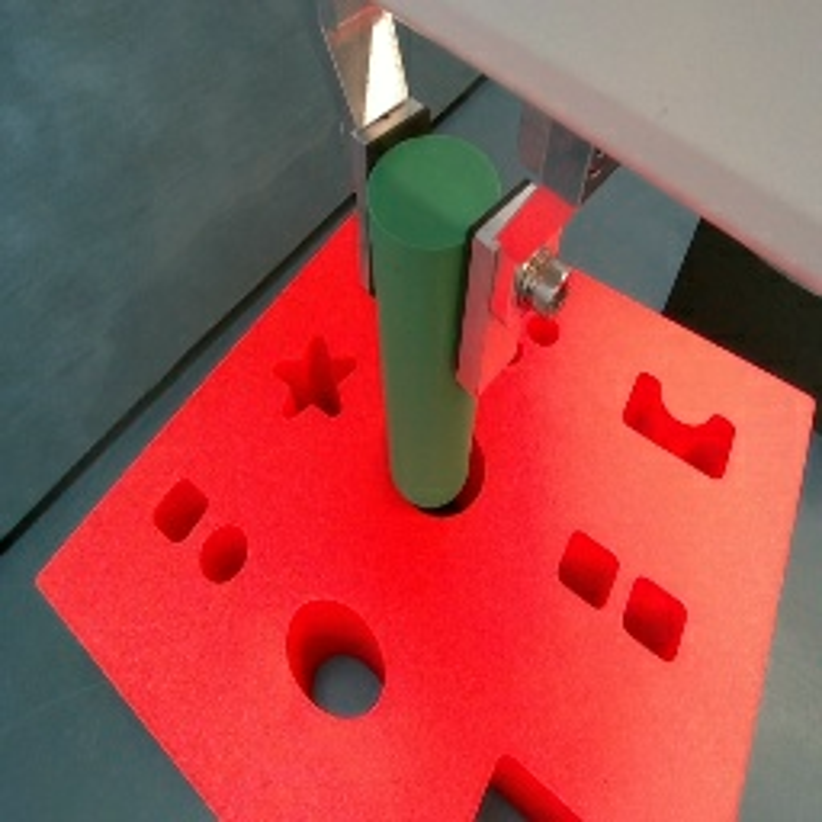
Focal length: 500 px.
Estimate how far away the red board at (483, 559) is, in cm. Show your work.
Real size ≈ 24.9 cm
Edge pixels: (117, 486), (772, 617)
Size in the image = sqrt((772 - 117)^2 + (617 - 486)^2) = 668 px
Depth = focal length * real size / size in the image = 500 * 24.9 / 668 = 18.6 cm
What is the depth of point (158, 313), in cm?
28.5
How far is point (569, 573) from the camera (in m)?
0.203
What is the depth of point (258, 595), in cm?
18.2
